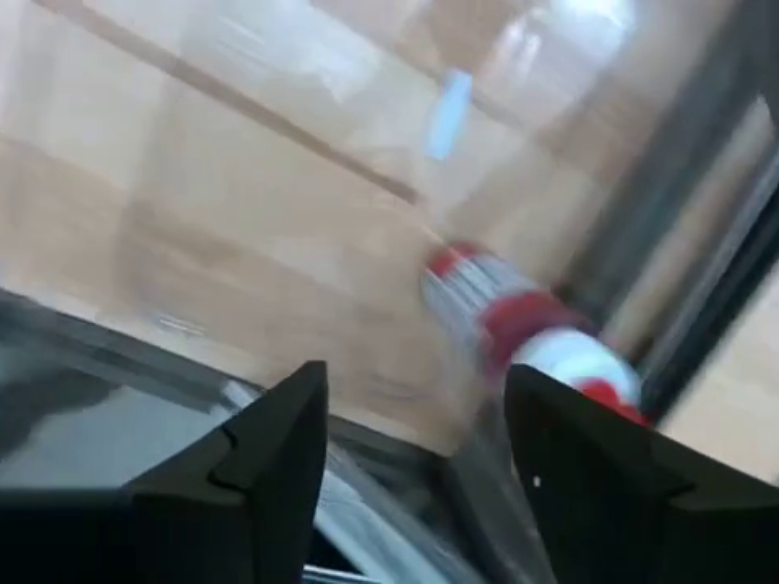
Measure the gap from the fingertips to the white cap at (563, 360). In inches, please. 1.8
